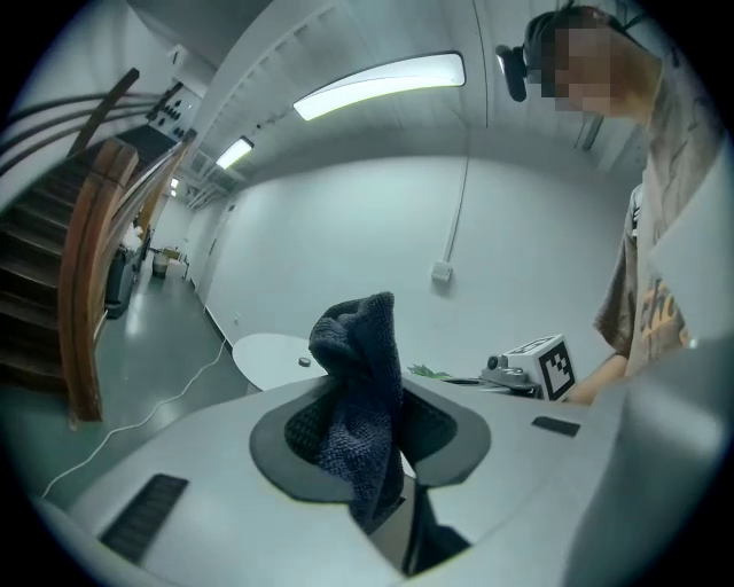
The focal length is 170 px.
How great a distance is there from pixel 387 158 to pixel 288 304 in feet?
4.576

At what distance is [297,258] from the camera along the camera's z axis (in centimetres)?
133.1

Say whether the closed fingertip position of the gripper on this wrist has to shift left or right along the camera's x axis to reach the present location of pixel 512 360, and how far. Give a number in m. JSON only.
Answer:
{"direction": "right", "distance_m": 0.162}

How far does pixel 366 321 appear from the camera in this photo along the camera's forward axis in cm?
7.8

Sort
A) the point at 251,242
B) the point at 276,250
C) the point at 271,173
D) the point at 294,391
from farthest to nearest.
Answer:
the point at 271,173, the point at 251,242, the point at 276,250, the point at 294,391

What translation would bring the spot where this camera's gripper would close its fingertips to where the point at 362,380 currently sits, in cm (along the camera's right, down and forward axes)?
(-1.0, -0.9, -3.0)

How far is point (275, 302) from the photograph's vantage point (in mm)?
1341

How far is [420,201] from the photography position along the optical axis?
38.72 inches

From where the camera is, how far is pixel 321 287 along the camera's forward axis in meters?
1.159

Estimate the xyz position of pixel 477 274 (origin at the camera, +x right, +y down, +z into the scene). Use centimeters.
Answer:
(55.0, -8.1, 76.9)

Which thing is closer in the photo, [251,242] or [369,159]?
[369,159]

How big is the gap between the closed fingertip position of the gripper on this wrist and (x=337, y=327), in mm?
50

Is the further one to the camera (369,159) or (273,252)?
(273,252)

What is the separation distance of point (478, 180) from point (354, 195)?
864 mm

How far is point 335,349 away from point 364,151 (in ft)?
5.855

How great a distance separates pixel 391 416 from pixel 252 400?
6.4 cm

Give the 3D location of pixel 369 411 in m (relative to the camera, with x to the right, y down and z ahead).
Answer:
(0.002, 0.057, 0.072)

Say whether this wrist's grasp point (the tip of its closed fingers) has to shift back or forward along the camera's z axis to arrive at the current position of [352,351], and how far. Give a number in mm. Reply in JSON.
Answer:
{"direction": "back", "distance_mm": 33}

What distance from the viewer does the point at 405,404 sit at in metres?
0.076

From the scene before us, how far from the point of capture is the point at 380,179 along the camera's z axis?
1.155m

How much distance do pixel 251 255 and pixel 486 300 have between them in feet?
6.997

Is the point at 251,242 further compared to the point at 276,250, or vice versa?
the point at 251,242

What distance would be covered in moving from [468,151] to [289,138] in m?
2.024

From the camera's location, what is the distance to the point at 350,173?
1.309 meters

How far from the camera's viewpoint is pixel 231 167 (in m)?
2.104

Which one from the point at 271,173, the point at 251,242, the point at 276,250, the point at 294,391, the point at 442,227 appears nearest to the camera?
the point at 294,391

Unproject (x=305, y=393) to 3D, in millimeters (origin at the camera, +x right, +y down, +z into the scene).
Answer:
(-28, 47, 70)
